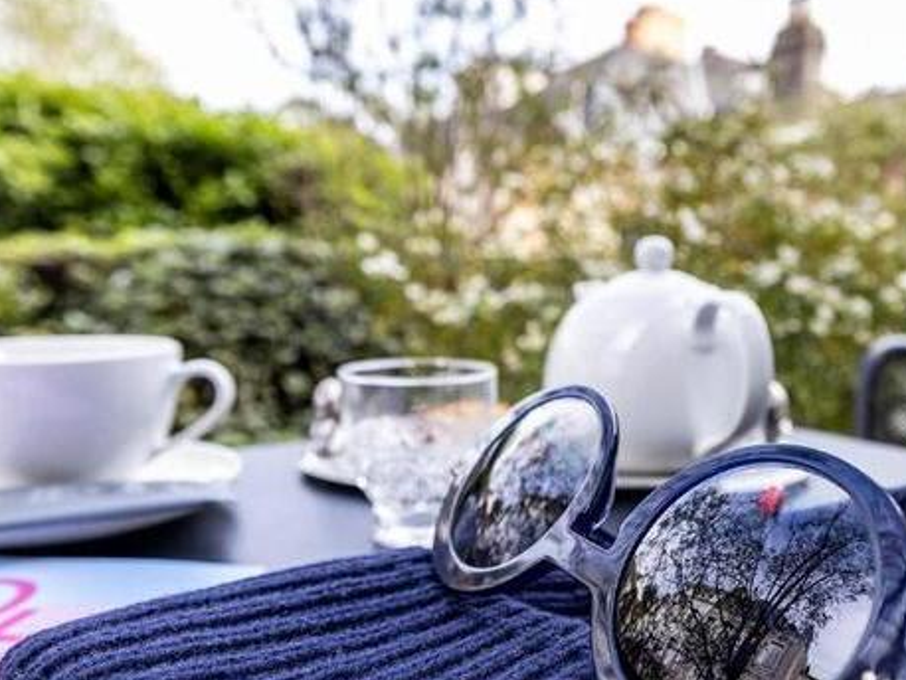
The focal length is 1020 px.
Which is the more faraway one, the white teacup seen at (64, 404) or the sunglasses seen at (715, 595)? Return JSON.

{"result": "white teacup"}

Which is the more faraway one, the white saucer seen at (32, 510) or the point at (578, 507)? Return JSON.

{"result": "white saucer seen at (32, 510)"}

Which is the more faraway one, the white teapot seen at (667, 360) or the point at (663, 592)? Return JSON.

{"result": "white teapot seen at (667, 360)"}

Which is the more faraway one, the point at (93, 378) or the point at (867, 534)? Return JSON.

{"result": "point at (93, 378)"}

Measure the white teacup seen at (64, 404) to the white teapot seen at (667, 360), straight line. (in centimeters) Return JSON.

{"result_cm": 24.1}

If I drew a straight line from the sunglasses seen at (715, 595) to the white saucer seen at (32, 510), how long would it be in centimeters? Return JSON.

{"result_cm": 27.7}

